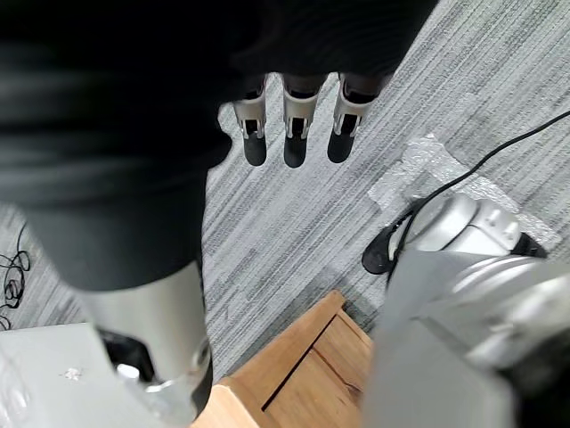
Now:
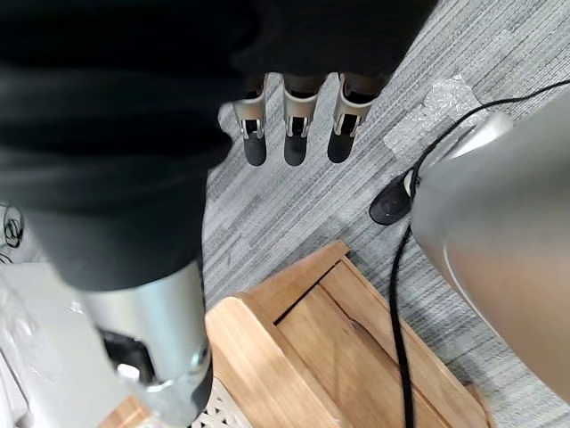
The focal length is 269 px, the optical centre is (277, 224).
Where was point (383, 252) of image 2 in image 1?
[379, 302]
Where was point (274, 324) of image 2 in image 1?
[263, 409]
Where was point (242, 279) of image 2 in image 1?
[240, 334]
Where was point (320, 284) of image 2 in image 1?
[314, 349]
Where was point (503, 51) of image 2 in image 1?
[469, 111]
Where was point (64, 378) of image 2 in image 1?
out of view
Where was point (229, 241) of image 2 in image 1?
[226, 295]
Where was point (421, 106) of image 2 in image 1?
[399, 163]
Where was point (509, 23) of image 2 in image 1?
[472, 86]
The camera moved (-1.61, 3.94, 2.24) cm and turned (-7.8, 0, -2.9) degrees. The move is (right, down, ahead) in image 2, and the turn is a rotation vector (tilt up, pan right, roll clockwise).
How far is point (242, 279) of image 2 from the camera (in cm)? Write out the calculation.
Same point in image 1: (240, 334)
Lens distortion: small
Corrected for the turn = (240, 334) rotated by (7.8, 0, 2.9) degrees = (237, 291)
Disparity in y = 291 − 279 = 12 px
Pixels from centre = 291 − 224 = 67 px
Depth = (focal length × move down − pixels from centre × move ahead) / disparity = (269 × 3.94 − 67 × 2.24) / 12 = (1059.86 − 150.08) / 12 = 909.78 / 12 = 75.8 cm
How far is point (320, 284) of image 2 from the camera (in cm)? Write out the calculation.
Same point in image 1: (314, 349)
Lens distortion: small
Corrected for the turn = (314, 349) rotated by (7.8, 0, 2.9) degrees = (307, 308)
Disparity in y = 308 − 284 = 24 px
Pixels from centre = 308 − 224 = 84 px
Depth = (focal length × move down − pixels from centre × move ahead) / disparity = (269 × 3.94 − 84 × 2.24) / 24 = (1059.86 − 188.16) / 24 = 871.7 / 24 = 36.3 cm
